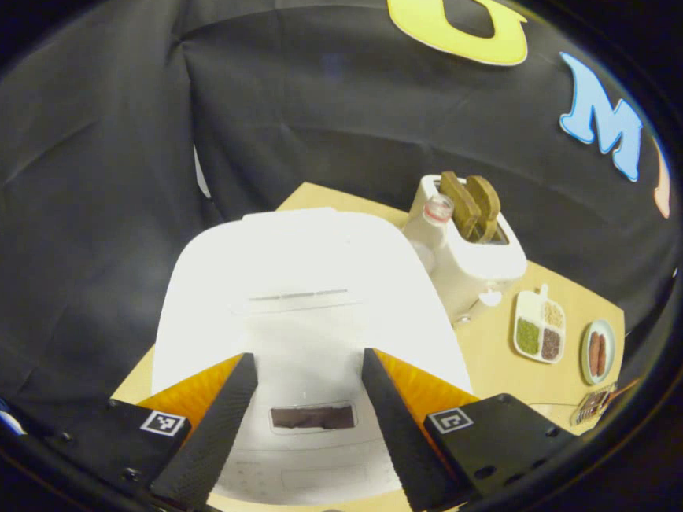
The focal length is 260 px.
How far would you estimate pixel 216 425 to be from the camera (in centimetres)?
7.0

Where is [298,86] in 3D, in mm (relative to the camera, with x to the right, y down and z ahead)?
(-84, -456, 459)

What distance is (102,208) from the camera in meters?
0.410

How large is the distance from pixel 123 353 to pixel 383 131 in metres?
1.184

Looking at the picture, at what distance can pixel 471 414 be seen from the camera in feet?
0.234

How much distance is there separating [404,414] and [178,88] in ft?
2.704

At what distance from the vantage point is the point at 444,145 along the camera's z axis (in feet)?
1.655

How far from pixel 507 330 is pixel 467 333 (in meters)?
0.113

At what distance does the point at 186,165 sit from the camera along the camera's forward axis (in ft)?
1.987

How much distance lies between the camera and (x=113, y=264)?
502 mm

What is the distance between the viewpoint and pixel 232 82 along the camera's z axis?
0.457m

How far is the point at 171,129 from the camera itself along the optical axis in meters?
0.489

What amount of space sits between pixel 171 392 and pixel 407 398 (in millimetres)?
113

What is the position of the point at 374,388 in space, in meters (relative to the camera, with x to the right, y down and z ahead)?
(0.023, 0.090, 0.131)

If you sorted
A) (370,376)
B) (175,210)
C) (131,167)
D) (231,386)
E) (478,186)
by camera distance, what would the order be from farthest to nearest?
(175,210) → (131,167) → (478,186) → (370,376) → (231,386)

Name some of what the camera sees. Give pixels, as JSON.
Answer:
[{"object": "white rice cooker", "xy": [306, 279]}]

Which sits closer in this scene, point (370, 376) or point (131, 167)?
point (370, 376)

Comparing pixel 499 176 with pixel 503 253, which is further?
pixel 499 176
